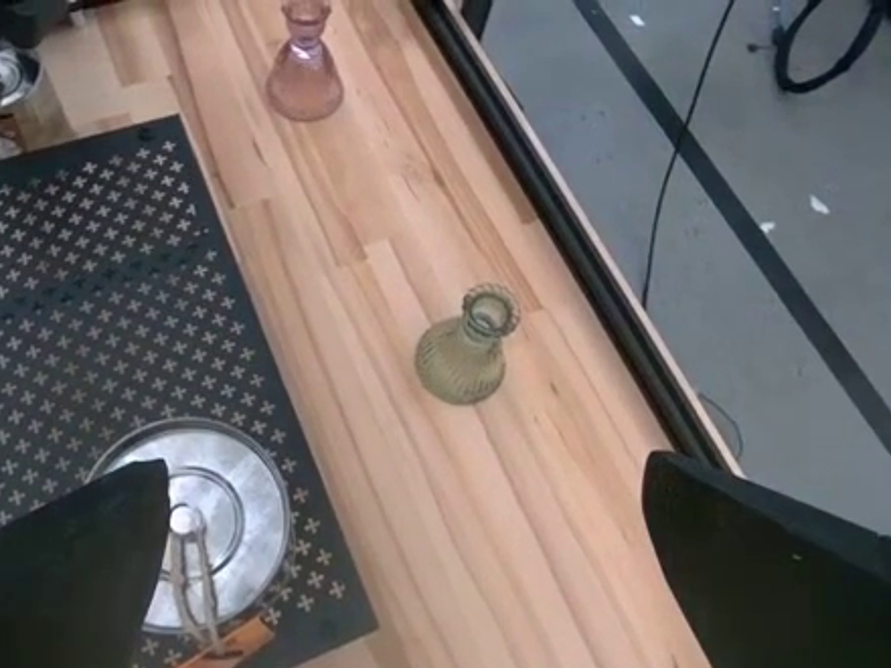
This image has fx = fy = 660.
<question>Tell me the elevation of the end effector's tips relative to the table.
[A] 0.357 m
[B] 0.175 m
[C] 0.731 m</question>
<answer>A</answer>
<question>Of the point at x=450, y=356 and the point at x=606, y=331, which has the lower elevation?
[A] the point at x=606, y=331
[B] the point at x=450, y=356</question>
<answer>A</answer>
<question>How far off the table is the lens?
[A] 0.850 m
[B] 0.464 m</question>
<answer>B</answer>
